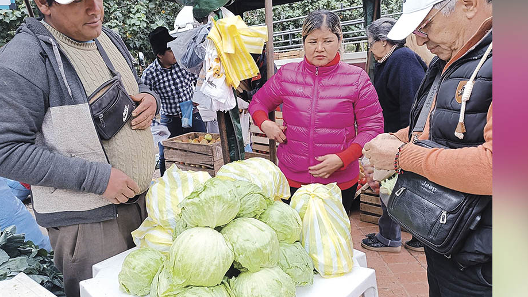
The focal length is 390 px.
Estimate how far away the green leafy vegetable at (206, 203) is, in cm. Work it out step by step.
Opposite edges: (180, 204), (240, 204)
Real size: about 19.8 cm
Apparent size = 240 - 180 = 60 px
Depth = focal length * real size / apparent size = 390 * 19.8 / 60 = 128.7 cm
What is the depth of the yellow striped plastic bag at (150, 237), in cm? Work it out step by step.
Opposite edges: (132, 231), (168, 251)
Real size: about 17.0 cm
Apparent size = sqrt((168 - 132)^2 + (251 - 231)^2) = 41 px
Depth = focal length * real size / apparent size = 390 * 17.0 / 41 = 161.7 cm
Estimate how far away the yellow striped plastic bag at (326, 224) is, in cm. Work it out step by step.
Opposite edges: (312, 183), (339, 276)
Real size: about 38.7 cm
Apparent size = sqrt((339 - 312)^2 + (276 - 183)^2) = 97 px
Depth = focal length * real size / apparent size = 390 * 38.7 / 97 = 155.6 cm
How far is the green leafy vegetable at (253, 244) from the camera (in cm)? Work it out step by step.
Opposite edges: (223, 235), (277, 236)
Real size: about 17.3 cm
Apparent size = sqrt((277 - 223)^2 + (236 - 235)^2) = 54 px
Depth = focal length * real size / apparent size = 390 * 17.3 / 54 = 124.9 cm
